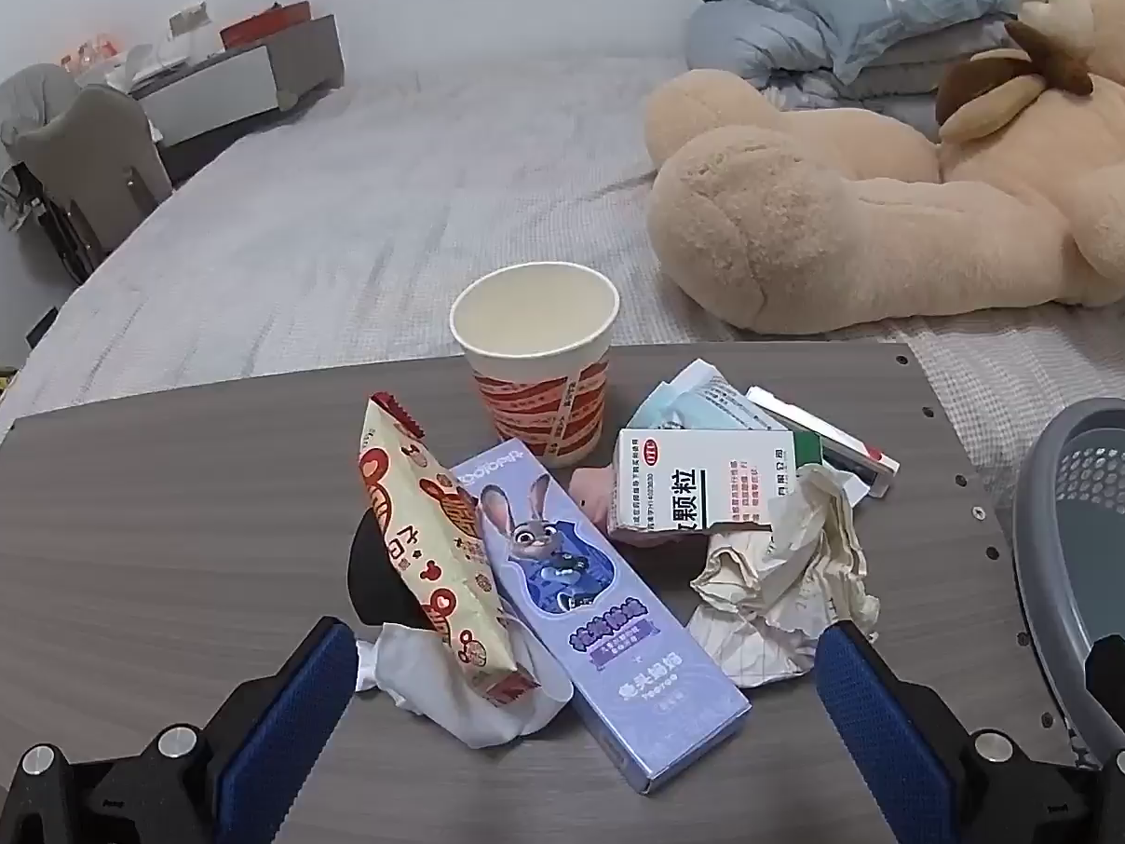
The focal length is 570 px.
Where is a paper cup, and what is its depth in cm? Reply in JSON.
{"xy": [532, 325], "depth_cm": 26.3}
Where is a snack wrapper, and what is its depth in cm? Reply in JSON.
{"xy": [428, 518], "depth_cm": 18.2}
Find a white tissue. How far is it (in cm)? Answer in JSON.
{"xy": [770, 590], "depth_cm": 18.2}
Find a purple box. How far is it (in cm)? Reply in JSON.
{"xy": [657, 700], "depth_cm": 17.5}
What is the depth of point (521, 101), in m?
1.043
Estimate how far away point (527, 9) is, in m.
1.244
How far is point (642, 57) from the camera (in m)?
1.350
